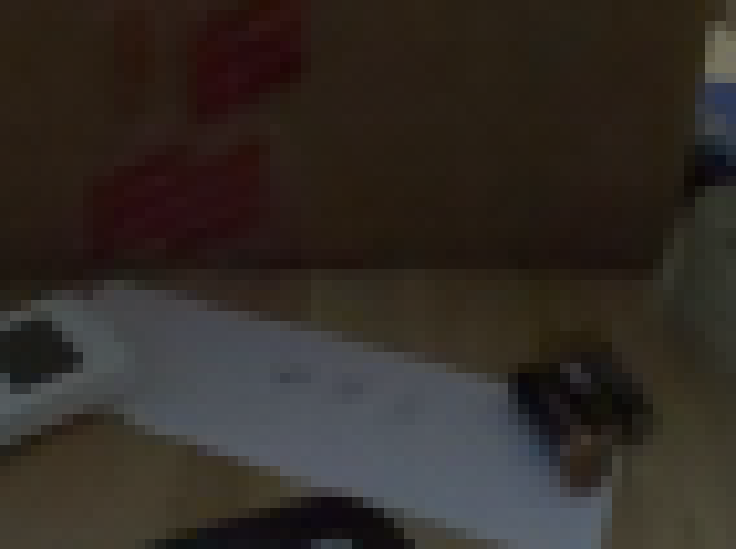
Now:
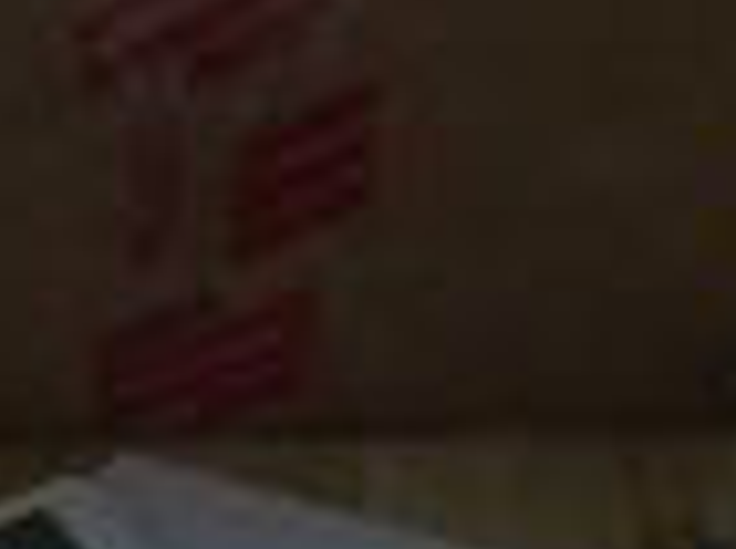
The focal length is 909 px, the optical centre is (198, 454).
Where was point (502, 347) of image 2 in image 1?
[421, 192]
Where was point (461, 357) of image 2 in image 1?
[386, 200]
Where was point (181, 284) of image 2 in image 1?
[153, 140]
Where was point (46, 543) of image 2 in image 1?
[43, 341]
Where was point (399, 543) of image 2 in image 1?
[331, 346]
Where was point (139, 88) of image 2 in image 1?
out of view
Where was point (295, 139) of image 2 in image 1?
[240, 23]
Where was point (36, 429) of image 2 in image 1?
[38, 264]
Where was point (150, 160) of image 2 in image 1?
[125, 42]
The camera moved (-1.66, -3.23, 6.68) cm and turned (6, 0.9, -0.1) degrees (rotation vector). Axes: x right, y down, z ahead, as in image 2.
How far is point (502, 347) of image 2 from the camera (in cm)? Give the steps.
Same point in image 1: (421, 192)
Lens distortion: too large to triangulate
Estimated depth ≈ 28.7 cm
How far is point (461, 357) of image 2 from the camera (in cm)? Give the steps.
Same point in image 1: (386, 200)
Lens distortion: too large to triangulate
Estimated depth ≈ 29.0 cm
